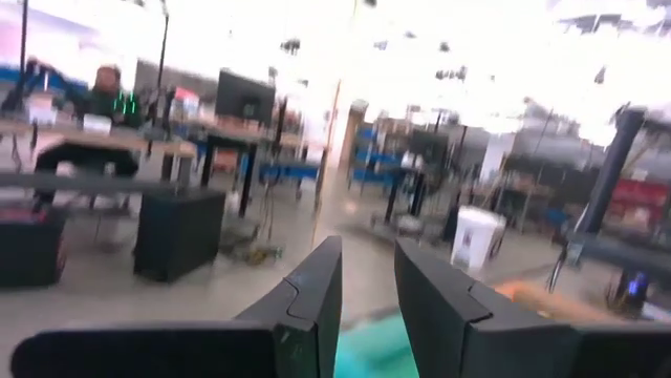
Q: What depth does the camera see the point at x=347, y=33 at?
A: Depth: 5.183 meters.
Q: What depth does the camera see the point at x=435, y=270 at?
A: Depth: 0.081 meters.
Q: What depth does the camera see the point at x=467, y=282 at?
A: Depth: 0.073 meters.
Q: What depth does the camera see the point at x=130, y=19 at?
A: Depth: 4.013 meters.
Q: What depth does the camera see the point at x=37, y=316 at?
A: Depth: 1.694 meters.
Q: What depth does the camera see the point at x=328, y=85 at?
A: Depth: 5.360 meters.
